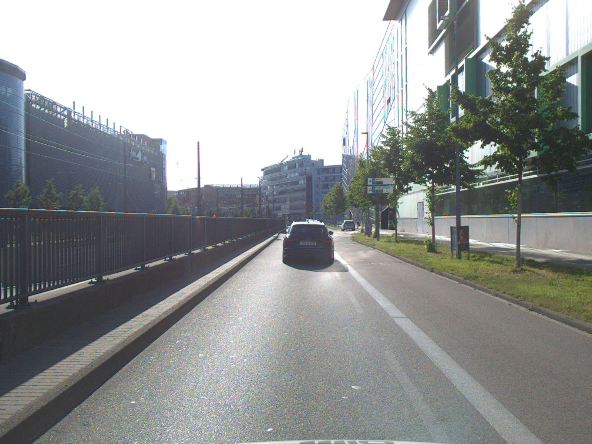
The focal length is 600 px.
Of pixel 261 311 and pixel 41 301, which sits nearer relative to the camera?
pixel 41 301

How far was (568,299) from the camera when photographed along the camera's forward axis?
10.6m

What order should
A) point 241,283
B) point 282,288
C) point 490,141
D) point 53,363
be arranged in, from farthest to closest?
point 490,141
point 241,283
point 282,288
point 53,363

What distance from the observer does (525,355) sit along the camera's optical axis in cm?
679

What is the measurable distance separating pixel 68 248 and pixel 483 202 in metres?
43.4

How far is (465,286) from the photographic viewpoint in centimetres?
1408

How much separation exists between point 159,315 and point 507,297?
274 inches

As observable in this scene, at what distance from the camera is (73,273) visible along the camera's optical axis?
25.8 feet

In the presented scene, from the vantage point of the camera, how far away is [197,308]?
10.5m

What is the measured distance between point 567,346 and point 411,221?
52313 millimetres

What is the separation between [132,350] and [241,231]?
23.1m

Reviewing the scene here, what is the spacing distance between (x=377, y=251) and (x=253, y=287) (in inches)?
670

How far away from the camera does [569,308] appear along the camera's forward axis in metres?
9.75

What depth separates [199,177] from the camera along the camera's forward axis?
2663 inches

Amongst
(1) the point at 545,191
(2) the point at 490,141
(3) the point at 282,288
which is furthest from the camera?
(1) the point at 545,191

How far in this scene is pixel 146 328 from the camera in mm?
7619

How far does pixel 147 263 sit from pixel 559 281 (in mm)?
8904

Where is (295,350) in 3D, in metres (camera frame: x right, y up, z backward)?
(0.00, -1.47, -7.20)

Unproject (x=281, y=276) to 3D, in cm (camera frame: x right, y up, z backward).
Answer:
(-40, -142, -1627)

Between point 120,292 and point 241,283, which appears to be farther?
point 241,283

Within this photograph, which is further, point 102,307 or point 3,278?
point 102,307

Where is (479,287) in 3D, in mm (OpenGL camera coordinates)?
(4228, -1435, -13668)

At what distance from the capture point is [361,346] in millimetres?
7374
